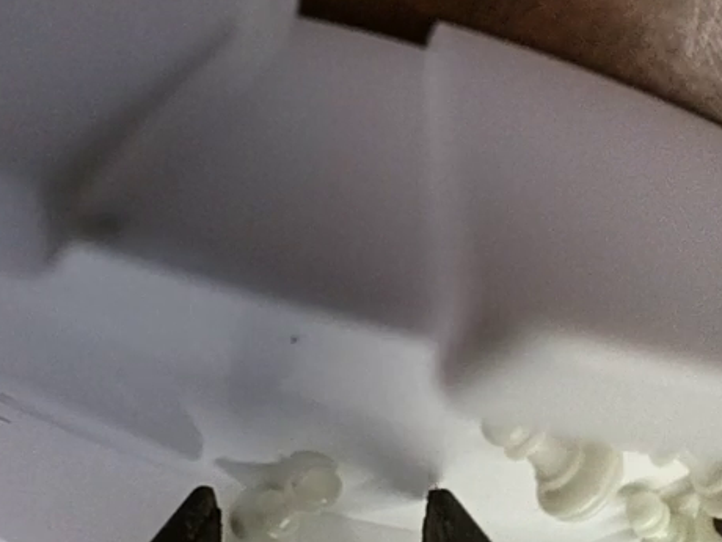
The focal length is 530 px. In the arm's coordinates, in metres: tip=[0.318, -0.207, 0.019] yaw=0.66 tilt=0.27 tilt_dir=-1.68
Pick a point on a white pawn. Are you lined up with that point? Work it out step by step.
White pawn: pixel (269, 511)
Going straight down, the gripper lands at: (322, 513)
Gap right in the image ≈ -0.009 m
Gap up in the image ≈ 0.005 m
Image right, in the arm's axes = (cos(yaw), sin(yaw)) = (cos(0.66), sin(0.66)) = (0.790, 0.613)
Image up, in the arm's axes = (-sin(yaw), cos(yaw)) = (-0.613, 0.790)
Move = gap right × image right + gap up × image up = -0.009 × (0.790, 0.613) + 0.005 × (-0.613, 0.790) = (-0.010, -0.002) m
Target = tip + move = (0.318, -0.207) + (-0.010, -0.002) = (0.308, -0.209) m
Distance to move = √((-0.010)² + (-0.002)²) = 0.010 m
Lined up (within 0.02 m)? 0.010 < 0.02, so yes
